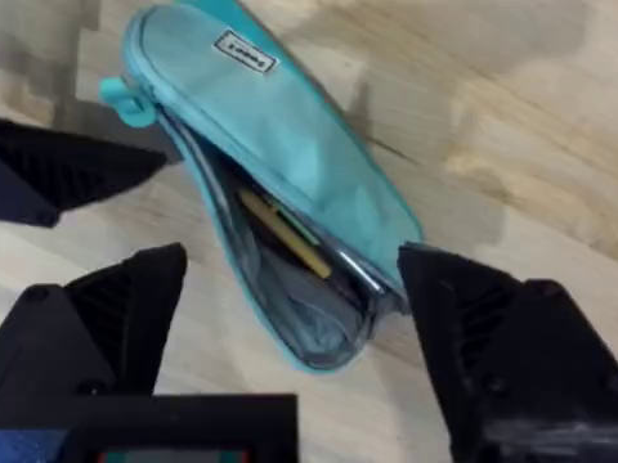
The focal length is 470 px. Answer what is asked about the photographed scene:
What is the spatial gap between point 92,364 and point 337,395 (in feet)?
0.935

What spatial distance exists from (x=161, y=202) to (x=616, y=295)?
32.2 centimetres

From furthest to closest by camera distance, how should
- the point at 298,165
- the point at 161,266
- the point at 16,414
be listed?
the point at 298,165, the point at 161,266, the point at 16,414

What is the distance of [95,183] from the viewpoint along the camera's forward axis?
0.771 feet

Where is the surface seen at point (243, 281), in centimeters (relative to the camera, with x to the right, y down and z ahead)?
(-3.7, 2.8, 26.4)

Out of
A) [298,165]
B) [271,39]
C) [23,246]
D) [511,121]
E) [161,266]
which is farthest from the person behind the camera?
[23,246]

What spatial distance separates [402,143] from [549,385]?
0.216 meters

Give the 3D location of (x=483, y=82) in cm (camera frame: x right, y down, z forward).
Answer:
(10.7, -9.2, 29.3)

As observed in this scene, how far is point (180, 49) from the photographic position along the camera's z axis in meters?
0.229

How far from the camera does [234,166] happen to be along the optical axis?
0.281 meters

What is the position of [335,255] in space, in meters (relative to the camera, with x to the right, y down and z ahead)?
(0.016, 0.015, 0.299)

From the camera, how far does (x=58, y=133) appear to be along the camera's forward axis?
23.6 cm

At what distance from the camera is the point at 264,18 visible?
0.289 metres

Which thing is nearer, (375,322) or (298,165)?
(298,165)

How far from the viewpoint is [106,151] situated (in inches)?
9.31

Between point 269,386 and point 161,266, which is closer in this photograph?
point 161,266

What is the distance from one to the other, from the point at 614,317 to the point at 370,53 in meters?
0.248

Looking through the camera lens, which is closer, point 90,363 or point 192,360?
point 90,363

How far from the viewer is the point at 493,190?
12.38 inches

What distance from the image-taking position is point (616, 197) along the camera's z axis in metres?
0.311

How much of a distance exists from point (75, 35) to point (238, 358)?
25.7cm

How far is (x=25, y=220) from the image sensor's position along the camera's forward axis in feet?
0.743

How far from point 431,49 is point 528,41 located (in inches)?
2.20
